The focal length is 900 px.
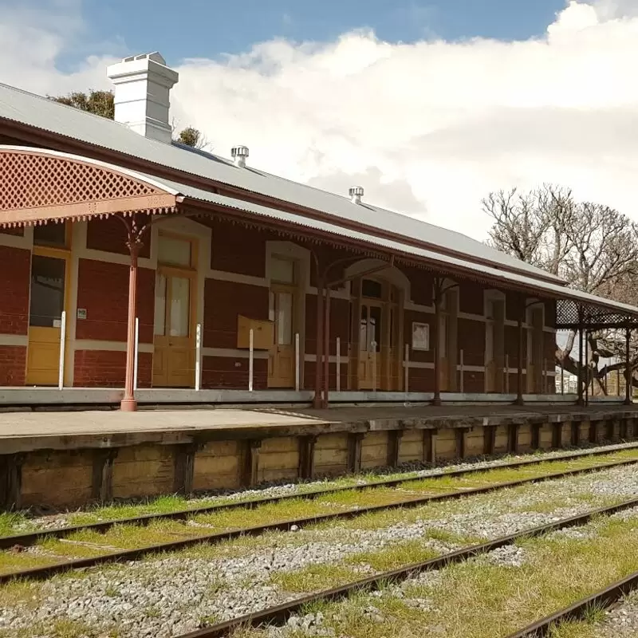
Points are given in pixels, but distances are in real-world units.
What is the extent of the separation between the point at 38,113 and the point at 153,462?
285 inches

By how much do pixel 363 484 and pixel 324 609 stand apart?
224 inches

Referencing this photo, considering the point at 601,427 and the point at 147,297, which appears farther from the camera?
the point at 601,427

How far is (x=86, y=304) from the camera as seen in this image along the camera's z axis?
13125mm

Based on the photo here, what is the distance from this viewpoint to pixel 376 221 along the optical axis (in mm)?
21484

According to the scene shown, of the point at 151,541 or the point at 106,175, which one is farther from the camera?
the point at 106,175

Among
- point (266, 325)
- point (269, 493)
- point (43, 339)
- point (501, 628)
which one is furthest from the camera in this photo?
point (266, 325)

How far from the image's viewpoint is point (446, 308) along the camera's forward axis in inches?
881

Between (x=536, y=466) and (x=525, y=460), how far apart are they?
56 centimetres

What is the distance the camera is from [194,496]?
9.88 meters

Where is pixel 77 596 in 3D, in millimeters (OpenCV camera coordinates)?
(-1517, 1743, 5648)

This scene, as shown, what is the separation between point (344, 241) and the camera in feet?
44.4

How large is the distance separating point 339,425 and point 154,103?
9.74m

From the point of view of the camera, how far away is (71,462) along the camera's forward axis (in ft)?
28.6

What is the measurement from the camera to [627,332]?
958 inches

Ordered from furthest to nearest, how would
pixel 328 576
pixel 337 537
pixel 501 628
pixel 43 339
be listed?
pixel 43 339, pixel 337 537, pixel 328 576, pixel 501 628

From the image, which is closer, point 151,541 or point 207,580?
point 207,580

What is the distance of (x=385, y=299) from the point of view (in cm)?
2005

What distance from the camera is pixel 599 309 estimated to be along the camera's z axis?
23.5 m

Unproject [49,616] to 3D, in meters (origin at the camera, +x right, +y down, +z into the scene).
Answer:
(-1.56, 1.73, 5.20)

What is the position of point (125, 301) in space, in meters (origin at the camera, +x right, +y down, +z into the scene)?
(-2.94, -0.27, 13.64)

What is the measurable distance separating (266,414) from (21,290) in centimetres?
382

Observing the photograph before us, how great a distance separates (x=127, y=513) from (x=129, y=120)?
12094mm
